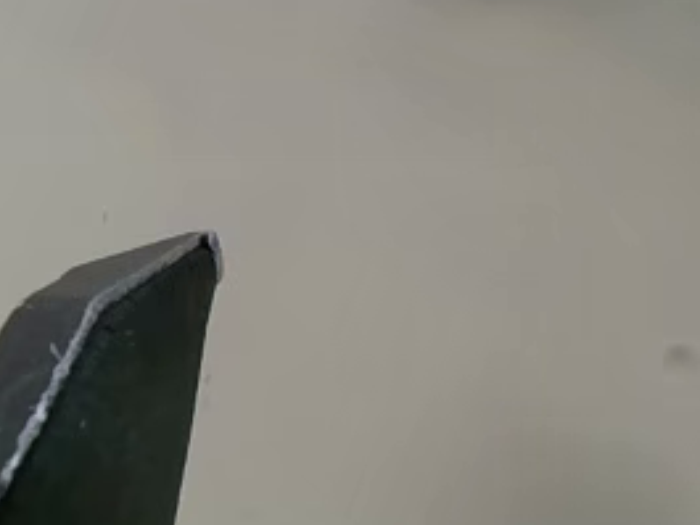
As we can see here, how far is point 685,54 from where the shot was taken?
0.204 meters

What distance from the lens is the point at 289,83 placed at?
0.191 meters

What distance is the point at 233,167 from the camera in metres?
0.174

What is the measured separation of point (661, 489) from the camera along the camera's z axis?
0.439 feet

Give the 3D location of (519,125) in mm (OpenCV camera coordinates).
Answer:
(31, -26, 186)

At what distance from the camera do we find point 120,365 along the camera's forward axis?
79 mm

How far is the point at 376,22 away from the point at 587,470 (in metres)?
0.105

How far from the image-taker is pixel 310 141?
0.180 meters

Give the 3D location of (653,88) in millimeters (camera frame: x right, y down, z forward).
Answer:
(60, -35, 196)

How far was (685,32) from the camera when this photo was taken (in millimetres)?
209

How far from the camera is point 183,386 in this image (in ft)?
0.298

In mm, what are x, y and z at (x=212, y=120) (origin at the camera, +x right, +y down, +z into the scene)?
(-24, -25, 183)

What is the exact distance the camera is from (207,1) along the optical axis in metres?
0.205
